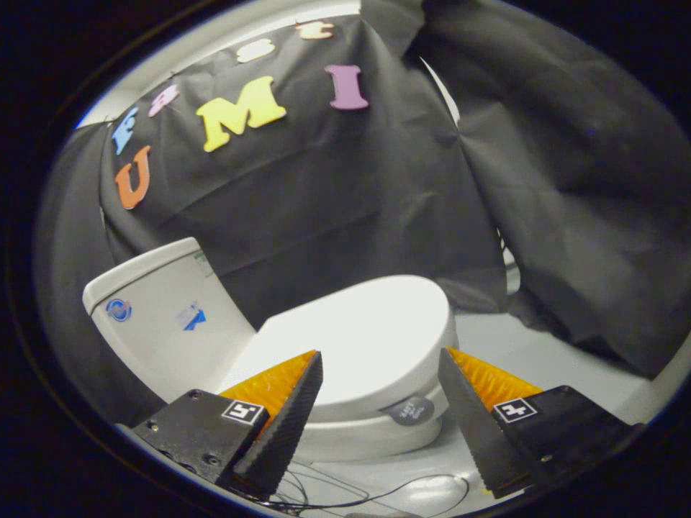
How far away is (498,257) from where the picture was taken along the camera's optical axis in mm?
900

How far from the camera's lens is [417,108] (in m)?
0.711

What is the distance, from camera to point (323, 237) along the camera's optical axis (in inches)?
38.99

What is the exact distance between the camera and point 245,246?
0.991 metres

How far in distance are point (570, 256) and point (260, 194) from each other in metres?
1.119

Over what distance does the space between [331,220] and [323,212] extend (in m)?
0.051

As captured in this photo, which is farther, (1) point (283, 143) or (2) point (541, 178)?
(1) point (283, 143)

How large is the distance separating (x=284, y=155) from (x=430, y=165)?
1.992 feet

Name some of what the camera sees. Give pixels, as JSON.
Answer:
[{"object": "toilet lid", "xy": [362, 337]}, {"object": "small dark oval tag", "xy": [411, 411]}]

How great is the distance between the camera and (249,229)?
3.175 feet

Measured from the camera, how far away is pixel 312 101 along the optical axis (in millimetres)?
770

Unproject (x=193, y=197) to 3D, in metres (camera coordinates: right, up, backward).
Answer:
(-0.747, 0.334, -0.897)

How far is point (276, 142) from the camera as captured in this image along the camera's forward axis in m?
0.841

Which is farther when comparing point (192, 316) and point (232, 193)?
point (232, 193)

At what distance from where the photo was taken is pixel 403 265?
3.306 feet

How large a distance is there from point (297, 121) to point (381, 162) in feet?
1.400

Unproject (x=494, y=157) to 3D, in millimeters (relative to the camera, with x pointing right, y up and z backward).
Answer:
(451, 375, -548)

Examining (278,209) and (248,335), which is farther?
(278,209)
